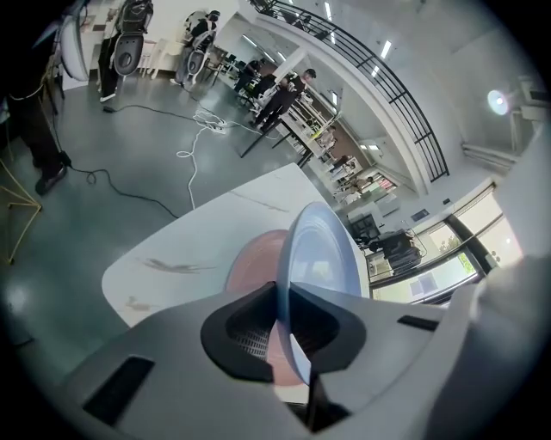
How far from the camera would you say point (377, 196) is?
418.8 centimetres

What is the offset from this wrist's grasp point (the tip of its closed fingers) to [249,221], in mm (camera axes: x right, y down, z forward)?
(-65, -54, 142)

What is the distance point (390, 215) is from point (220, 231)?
5.047 metres

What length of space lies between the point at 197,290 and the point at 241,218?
14.4 cm

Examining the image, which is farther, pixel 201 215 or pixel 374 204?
pixel 374 204

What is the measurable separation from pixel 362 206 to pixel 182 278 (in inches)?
212.21

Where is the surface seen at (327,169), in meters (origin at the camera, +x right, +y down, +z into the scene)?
(1.934, -2.038, 4.675)

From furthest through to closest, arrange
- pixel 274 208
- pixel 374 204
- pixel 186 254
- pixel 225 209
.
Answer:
pixel 374 204
pixel 274 208
pixel 225 209
pixel 186 254

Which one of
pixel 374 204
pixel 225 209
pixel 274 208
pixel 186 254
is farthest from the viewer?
pixel 374 204

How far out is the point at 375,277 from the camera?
2756 mm

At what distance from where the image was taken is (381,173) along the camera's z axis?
14.315 ft

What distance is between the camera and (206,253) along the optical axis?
0.171 metres

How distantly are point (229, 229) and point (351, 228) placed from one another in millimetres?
4741

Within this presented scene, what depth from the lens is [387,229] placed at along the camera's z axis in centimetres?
326.0

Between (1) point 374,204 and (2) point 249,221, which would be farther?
(1) point 374,204

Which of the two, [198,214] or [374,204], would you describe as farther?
[374,204]

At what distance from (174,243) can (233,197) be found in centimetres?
14.0

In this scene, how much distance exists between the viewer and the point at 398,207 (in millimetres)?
3421

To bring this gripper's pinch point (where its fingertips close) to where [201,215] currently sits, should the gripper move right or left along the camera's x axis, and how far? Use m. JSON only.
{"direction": "left", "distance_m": 0.131}

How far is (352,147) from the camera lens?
440.1cm

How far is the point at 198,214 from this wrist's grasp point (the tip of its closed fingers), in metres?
0.168

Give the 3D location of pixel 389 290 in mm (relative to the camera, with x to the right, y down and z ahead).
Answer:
(2607, 1627, 2256)

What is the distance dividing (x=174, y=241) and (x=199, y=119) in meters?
2.141

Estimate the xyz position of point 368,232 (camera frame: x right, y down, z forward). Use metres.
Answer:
(2.905, 0.347, 3.643)

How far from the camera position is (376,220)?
3.697m

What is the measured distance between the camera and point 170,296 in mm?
118
